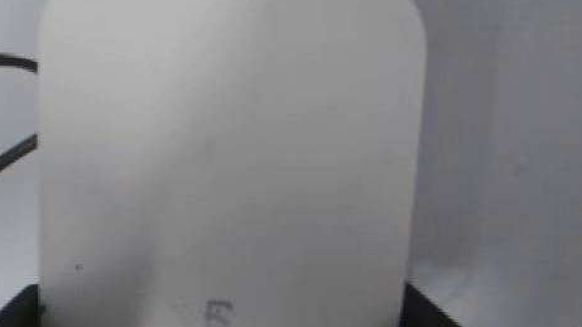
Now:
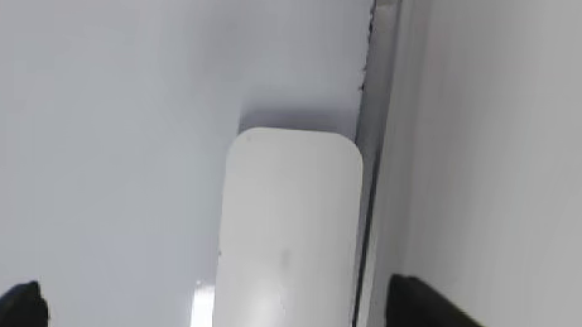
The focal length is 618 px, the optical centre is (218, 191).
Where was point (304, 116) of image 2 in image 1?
out of view
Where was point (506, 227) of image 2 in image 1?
out of view
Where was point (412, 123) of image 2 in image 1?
out of view
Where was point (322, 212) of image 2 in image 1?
out of view
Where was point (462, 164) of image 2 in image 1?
out of view
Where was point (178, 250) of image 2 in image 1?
out of view
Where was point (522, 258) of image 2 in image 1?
out of view
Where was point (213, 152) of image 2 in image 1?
out of view
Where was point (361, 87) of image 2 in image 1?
out of view
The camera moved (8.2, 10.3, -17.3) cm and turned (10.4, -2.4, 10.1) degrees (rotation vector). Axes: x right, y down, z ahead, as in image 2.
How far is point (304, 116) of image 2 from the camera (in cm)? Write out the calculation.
In image 1: out of view, so can't triangulate
Depth: about 30.7 cm
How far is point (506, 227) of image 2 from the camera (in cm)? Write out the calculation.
In image 1: out of view, so can't triangulate
Depth: about 30.5 cm
